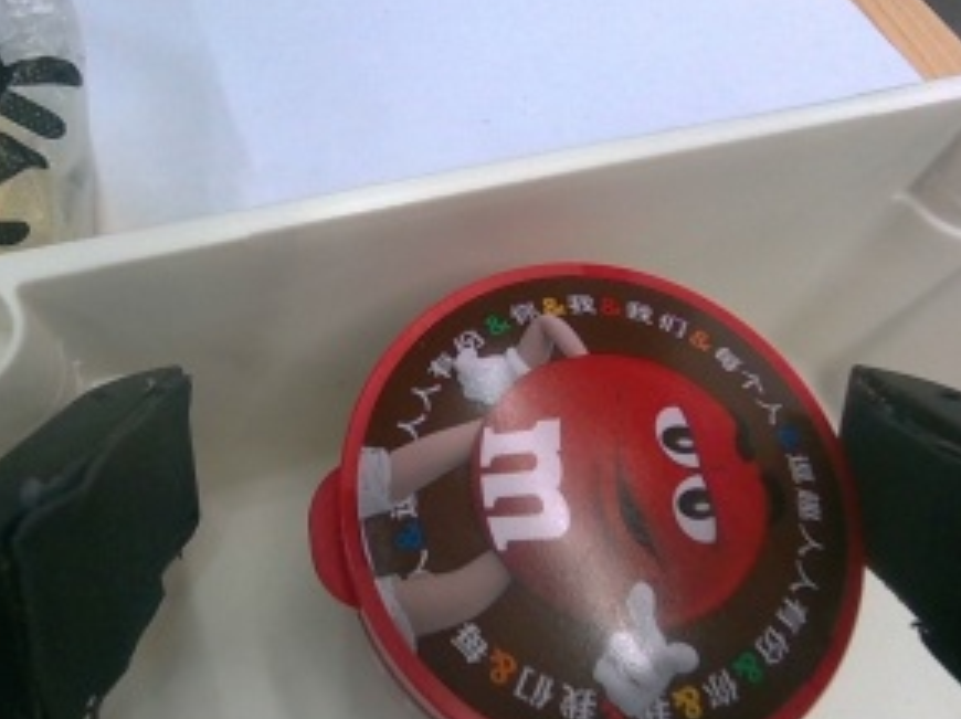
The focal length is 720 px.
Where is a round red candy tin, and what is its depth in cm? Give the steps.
Pixel: (584, 521)
Edges: (313, 508), (856, 508)
Span in pixels = 856 − 313 = 543 px
Physical span ≈ 6.3 cm
Depth = focal length × physical span ÷ span in pixels = 720 × 6.3 ÷ 543 = 8.4 cm
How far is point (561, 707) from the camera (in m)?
0.07
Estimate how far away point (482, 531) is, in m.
0.08
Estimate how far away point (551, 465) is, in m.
0.09
